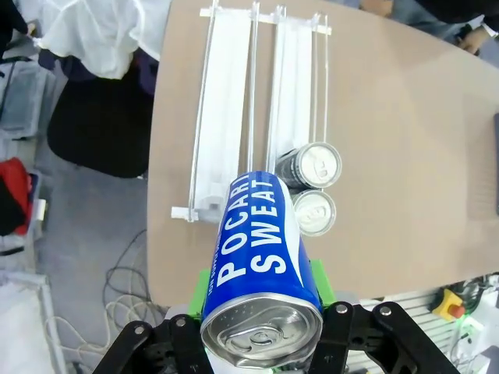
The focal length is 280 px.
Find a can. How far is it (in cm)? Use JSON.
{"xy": [313, 165], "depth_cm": 32.3}
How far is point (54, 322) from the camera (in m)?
1.22
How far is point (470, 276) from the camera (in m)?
0.53
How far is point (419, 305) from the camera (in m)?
0.66
